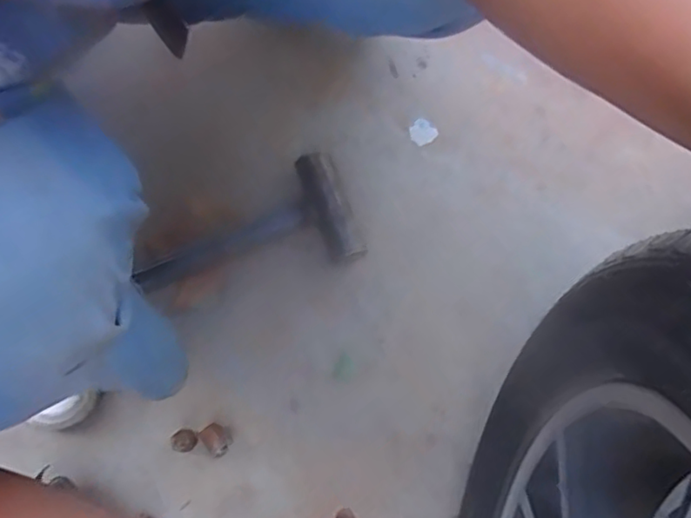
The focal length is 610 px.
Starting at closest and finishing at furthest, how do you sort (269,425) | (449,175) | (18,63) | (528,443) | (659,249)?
(18,63) → (659,249) → (528,443) → (269,425) → (449,175)

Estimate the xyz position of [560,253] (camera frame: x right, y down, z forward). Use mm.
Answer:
(227, -6, 646)

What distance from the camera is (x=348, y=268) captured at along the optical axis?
650 mm

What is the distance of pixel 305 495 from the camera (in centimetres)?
57.5

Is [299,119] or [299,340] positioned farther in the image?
[299,119]

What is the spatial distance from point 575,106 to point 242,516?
1.836 ft

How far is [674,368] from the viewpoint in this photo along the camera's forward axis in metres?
0.261

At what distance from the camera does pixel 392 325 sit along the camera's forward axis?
639 mm

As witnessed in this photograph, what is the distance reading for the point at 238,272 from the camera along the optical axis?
62.9 centimetres

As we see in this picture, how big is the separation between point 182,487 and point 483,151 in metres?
0.465

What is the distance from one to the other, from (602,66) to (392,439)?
428 mm

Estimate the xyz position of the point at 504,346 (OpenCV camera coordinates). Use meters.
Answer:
(0.164, 0.090, 0.631)

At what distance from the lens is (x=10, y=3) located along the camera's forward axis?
239 mm

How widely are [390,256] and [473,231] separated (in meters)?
0.094

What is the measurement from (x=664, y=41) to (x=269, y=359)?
0.466 m

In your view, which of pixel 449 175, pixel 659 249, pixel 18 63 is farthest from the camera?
pixel 449 175

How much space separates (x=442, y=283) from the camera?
0.652m

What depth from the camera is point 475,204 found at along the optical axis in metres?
0.664

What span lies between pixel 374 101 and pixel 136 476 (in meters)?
0.465

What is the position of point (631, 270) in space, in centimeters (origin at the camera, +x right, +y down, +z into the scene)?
(15.1, 0.6, 32.4)

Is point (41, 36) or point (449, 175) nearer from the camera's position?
point (41, 36)

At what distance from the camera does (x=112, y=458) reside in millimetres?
582

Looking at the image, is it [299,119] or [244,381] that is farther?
[299,119]
